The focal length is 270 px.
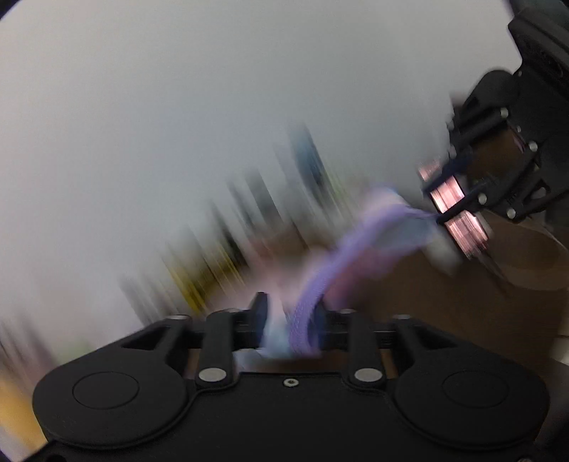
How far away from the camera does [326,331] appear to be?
3.77 inches

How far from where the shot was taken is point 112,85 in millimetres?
508

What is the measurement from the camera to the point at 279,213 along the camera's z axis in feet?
2.586

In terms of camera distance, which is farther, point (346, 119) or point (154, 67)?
point (346, 119)

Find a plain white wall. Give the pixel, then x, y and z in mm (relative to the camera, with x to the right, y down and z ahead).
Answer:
(178, 107), at (-308, -344, 620)

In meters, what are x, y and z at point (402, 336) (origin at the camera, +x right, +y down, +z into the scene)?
(0.037, 0.034, 0.078)

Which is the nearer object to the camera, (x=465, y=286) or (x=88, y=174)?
(x=465, y=286)

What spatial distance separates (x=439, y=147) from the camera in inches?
43.64

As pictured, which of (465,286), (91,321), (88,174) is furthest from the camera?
(91,321)

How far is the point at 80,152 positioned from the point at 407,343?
78.5 centimetres

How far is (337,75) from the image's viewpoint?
2.638 feet

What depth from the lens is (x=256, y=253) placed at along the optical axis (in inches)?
29.01

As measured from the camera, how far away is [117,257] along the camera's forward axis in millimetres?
636

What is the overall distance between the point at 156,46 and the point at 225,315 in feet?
2.562

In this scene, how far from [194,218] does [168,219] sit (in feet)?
0.247

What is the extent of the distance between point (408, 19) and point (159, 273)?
1.346 metres

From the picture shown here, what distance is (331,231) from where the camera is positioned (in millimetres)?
658

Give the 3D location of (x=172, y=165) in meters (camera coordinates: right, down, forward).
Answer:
(-0.324, -0.186, 0.658)
